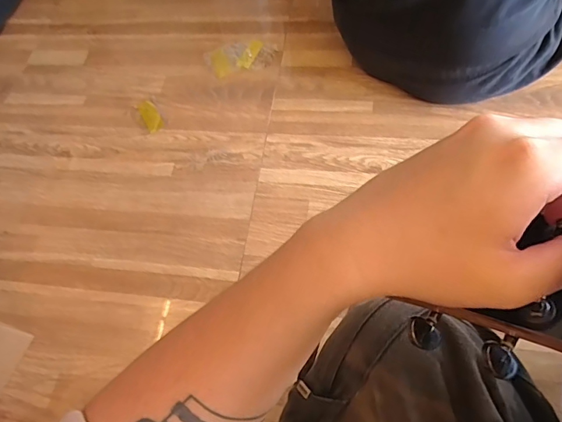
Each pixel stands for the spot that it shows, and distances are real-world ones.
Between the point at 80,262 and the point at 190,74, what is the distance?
1.424ft

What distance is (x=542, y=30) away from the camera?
0.596m

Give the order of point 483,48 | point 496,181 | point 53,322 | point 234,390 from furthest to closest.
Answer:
point 53,322 → point 483,48 → point 234,390 → point 496,181

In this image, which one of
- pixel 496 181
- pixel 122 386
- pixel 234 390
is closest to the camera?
pixel 496 181

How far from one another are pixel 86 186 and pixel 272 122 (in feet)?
1.194

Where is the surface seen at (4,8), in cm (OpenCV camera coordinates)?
(-66.6, -48.9, 100.6)

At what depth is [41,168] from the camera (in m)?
0.797

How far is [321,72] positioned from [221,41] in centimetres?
23.5

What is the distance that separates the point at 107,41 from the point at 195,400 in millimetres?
932

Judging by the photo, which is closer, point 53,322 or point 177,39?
point 53,322

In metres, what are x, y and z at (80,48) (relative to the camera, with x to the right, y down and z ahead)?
(-0.451, -0.364, 0.934)

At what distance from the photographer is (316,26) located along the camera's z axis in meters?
0.882

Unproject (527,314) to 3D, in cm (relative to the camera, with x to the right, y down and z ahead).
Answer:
(12.1, 5.1, 20.5)

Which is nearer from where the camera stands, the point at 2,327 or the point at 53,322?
the point at 2,327

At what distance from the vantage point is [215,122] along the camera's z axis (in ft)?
2.621

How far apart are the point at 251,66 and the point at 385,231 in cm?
72.7

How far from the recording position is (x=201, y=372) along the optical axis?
0.235m

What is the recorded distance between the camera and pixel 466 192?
180mm

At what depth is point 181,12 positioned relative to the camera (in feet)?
3.171

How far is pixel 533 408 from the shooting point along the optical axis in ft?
1.198

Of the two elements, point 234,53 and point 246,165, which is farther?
point 234,53

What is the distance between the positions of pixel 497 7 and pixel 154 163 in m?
0.590

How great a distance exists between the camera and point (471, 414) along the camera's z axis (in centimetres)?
31.8
